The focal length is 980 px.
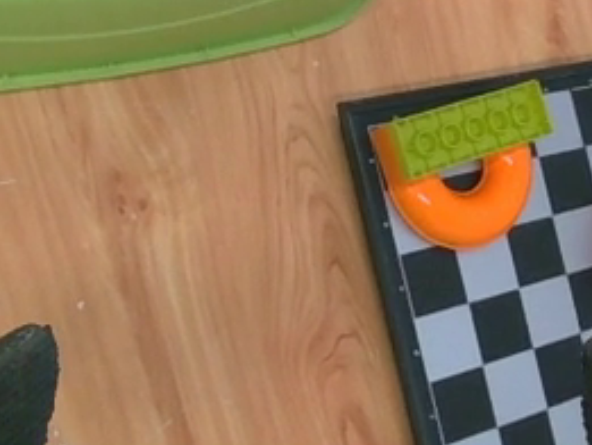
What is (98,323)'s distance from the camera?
1.584ft

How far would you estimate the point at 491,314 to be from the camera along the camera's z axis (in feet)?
1.792

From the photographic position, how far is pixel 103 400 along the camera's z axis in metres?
0.480

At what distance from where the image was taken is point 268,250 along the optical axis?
1.709 feet

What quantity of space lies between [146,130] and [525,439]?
0.884 ft

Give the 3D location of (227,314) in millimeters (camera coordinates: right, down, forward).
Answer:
(-34, 47, 508)

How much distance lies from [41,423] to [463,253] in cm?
41.9

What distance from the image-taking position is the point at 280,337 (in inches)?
20.40

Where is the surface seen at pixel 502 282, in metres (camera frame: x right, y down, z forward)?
(0.118, 0.034, 0.551)

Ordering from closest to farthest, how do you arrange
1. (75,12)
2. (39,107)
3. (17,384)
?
(17,384) → (75,12) → (39,107)

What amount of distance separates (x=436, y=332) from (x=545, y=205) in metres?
0.106

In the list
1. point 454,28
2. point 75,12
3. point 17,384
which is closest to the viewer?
point 17,384

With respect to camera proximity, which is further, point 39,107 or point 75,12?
point 39,107

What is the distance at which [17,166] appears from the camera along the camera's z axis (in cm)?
47.6

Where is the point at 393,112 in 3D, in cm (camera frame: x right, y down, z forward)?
(5.5, -6.1, 54.1)

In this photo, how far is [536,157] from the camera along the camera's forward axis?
1.872 ft

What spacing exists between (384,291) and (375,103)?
0.337 ft

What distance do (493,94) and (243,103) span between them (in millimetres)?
135

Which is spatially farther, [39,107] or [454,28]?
[454,28]

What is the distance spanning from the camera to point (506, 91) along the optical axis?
0.530 meters

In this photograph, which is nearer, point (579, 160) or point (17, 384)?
point (17, 384)

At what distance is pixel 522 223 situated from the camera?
1.841 feet

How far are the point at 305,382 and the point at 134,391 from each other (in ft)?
0.298
